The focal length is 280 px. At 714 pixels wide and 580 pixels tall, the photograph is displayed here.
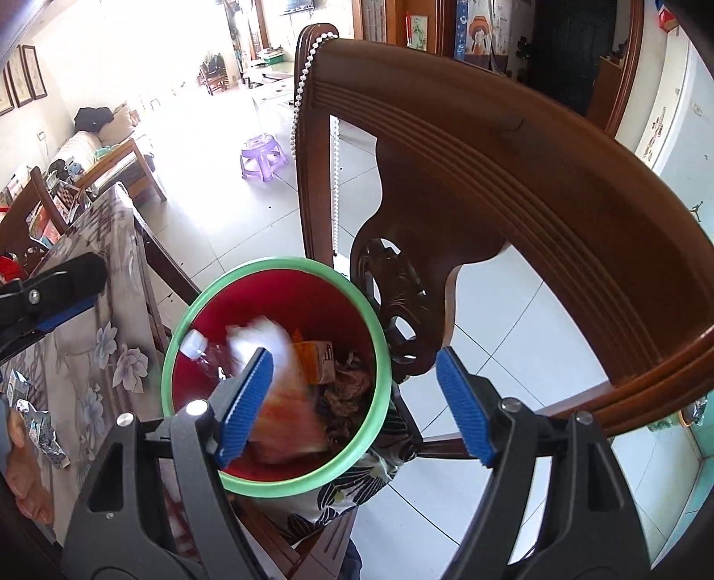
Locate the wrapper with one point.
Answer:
(281,393)

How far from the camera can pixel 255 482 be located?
0.550ft

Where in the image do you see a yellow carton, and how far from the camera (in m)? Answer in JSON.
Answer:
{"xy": [319, 359], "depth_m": 0.332}

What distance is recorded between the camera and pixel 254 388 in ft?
0.304

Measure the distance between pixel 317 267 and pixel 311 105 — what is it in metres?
0.178

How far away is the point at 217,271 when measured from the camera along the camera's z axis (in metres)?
1.233

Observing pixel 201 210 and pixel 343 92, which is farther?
pixel 201 210

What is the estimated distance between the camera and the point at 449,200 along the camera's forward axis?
0.564 ft

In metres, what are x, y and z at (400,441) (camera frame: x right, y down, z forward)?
(0.066, 0.238, 0.349)

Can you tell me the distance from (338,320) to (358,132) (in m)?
1.982

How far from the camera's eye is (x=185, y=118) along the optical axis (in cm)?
280.2

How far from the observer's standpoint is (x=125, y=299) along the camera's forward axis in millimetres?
272

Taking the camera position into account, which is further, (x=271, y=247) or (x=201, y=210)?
(x=201, y=210)

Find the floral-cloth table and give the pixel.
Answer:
(103, 357)

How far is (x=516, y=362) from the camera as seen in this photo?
909mm

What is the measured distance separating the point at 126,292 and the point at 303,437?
0.983 feet

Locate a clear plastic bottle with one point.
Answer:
[201,353]

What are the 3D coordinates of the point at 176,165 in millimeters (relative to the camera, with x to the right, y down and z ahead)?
(-1630, -1041, 1962)

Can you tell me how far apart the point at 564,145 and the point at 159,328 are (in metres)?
0.470

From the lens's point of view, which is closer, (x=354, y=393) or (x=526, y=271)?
(x=354, y=393)

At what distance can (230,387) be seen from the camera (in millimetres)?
85
